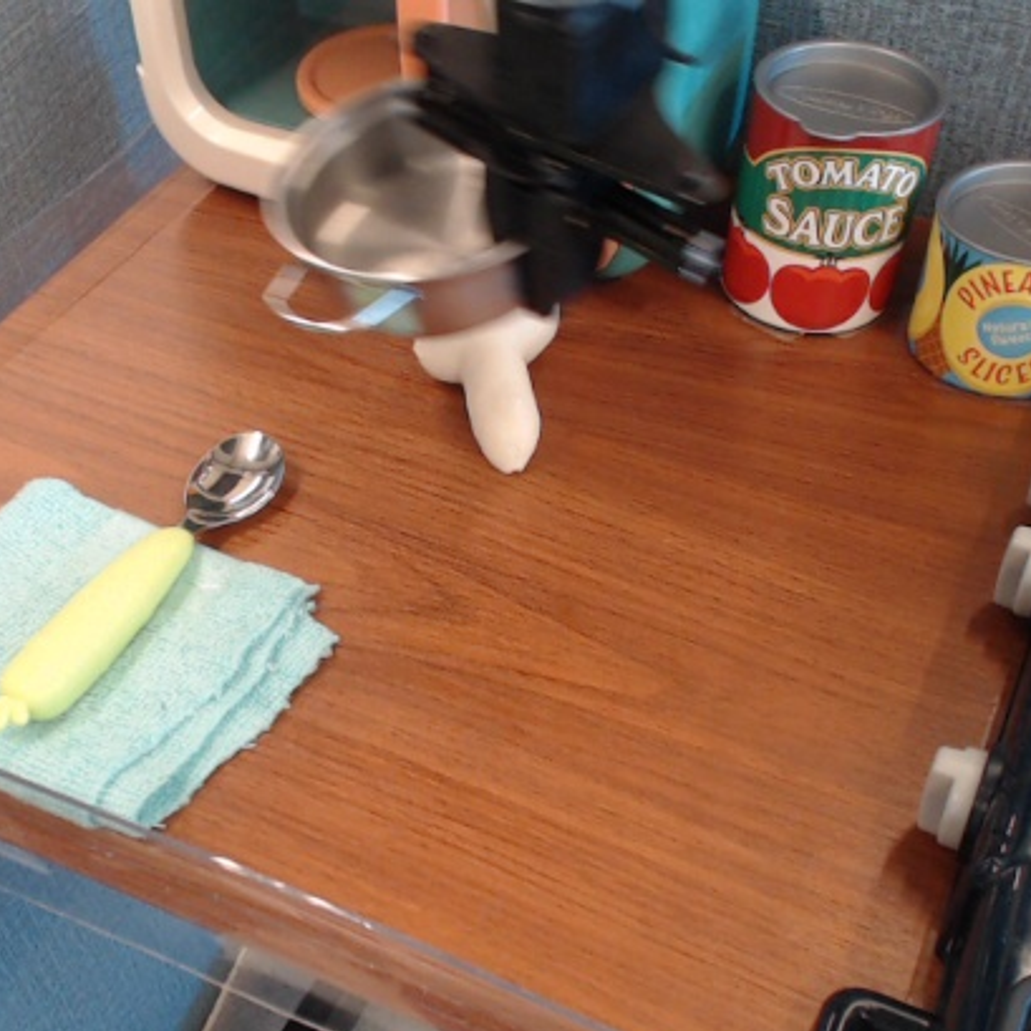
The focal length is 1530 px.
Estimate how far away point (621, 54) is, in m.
0.392
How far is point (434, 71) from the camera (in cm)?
42.5
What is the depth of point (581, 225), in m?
0.415
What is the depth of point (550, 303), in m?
0.449
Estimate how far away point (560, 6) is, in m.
0.362
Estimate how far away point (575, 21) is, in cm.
36.5
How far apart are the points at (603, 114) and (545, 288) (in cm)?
5.8
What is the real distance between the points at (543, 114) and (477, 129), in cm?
4.0
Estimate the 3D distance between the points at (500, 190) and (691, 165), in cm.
5.8
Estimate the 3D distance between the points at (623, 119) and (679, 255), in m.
0.039
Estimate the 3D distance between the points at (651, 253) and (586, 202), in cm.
2.2
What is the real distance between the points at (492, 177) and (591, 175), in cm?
3.0
